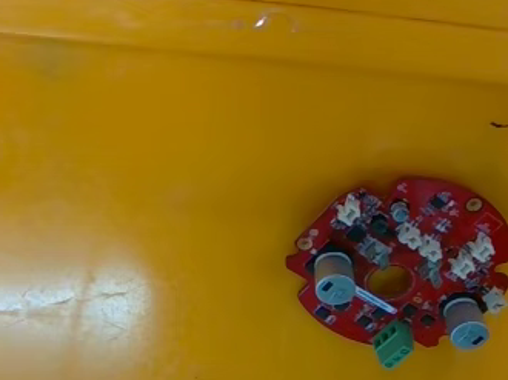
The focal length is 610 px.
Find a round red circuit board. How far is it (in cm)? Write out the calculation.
Position in the image: (442, 240)
Opposite edges: (296, 253), (496, 267)
Size in pixels = √((496 − 296)² + (267 − 253)²) = 200 px
Actual size ≈ 8.5 cm
Depth = focal length × actual size ÷ size in pixels = 610 × 8.5 ÷ 200 = 25.9 cm
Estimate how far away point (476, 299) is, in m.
0.26
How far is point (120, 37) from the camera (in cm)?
15.6
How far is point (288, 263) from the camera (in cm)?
25.5
